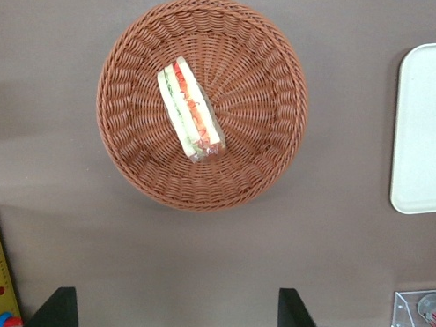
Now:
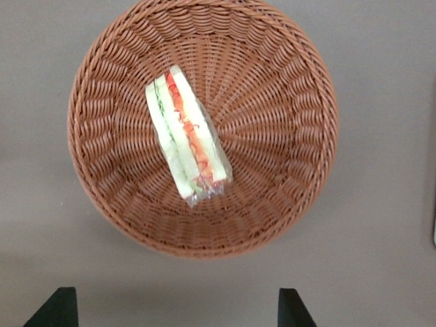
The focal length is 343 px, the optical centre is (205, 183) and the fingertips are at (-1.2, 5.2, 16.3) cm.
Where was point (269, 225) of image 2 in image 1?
[255, 183]
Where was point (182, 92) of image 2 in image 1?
[186, 78]
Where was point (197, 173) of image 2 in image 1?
[198, 138]
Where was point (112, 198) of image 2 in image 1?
[130, 162]
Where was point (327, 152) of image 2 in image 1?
[299, 125]
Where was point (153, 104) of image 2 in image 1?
[163, 87]
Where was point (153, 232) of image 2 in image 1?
[163, 189]
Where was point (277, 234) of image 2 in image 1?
[260, 190]
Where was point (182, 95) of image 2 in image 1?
[186, 80]
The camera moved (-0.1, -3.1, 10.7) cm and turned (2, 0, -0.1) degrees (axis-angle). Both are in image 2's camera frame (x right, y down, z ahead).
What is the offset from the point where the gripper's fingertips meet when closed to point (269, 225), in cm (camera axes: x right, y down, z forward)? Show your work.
Match in image 1: (255, 183)
Lens distortion: small
Corrected for the turn = (255, 183) rotated by (-2, 0, 0.1) degrees = (255, 195)
Disparity in y = 195 − 225 = -30 px
Pixels from centre = 195 − 183 = 12 px
Depth = (focal length × move down − pixels from centre × move ahead) ÷ disparity = (343 × (-3.1) − 12 × 10.7) ÷ (-30) = (-1063.3 − 128.4) ÷ (-30) = -1191.7 ÷ (-30) = 39.7 cm
Right of the camera = (x − centre x) × depth ÷ focal length = (269 − 205) × 39.7 ÷ 343 = 7.4 cm
Down from the camera = (y − centre y) × depth ÷ focal length = (225 − 183) × 39.7 ÷ 343 = 4.9 cm
Offset = (right, down, depth) − fingertips = (7.4, 4.9, 39.7) − (-1.2, 5.2, 16.3) = (8.6, -0.3, 23.4) cm
Between the fingers? no
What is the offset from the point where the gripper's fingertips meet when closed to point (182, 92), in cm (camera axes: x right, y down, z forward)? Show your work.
Match in image 1: (186, 78)
Lens distortion: small
Corrected for the turn = (186, 78) rotated by (-2, 0, 0.1) degrees = (186, 91)
Disparity in x = 186 − 182 = 4 px, too small to triangulate
Depth by eye ≈ 34.6 cm
Right of the camera = (x − centre x) × depth ÷ focal length = (182 − 205) × 34.6 ÷ 343 = -2.3 cm
Down from the camera = (y − centre y) × depth ÷ focal length = (92 − 183) × 34.6 ÷ 343 = -9.2 cm
Offset = (right, down, depth) − fingertips = (-2.3, -9.2, 34.6) − (-1.2, 5.2, 16.3) = (-1.1, -14.4, 18.3) cm
Between the fingers? no
